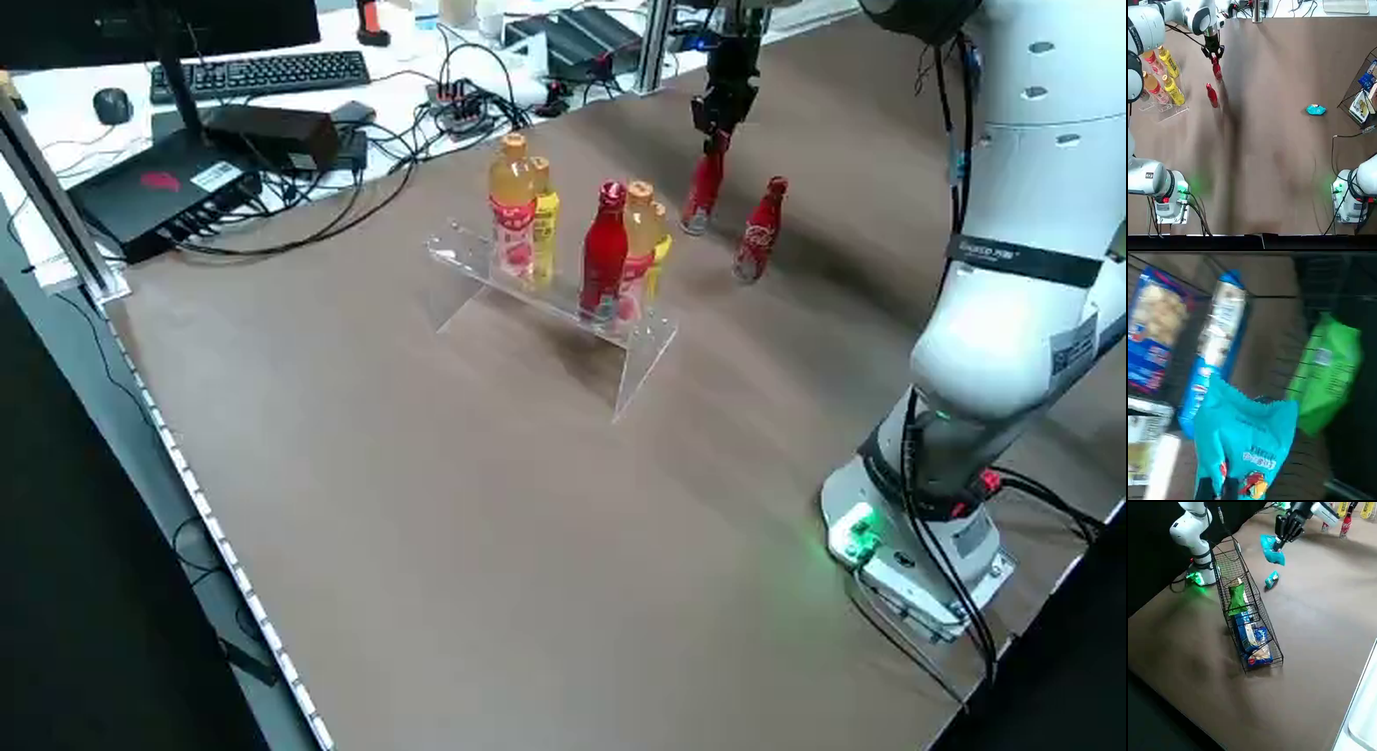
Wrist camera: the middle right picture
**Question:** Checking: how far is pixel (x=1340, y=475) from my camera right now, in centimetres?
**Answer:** 104.5 centimeters.

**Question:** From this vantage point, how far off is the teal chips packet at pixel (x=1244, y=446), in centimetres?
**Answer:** 15.6 centimeters.

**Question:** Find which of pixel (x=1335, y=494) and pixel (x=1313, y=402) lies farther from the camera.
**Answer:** Pixel (x=1335, y=494).

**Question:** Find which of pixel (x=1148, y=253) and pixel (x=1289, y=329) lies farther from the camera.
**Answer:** Pixel (x=1289, y=329).

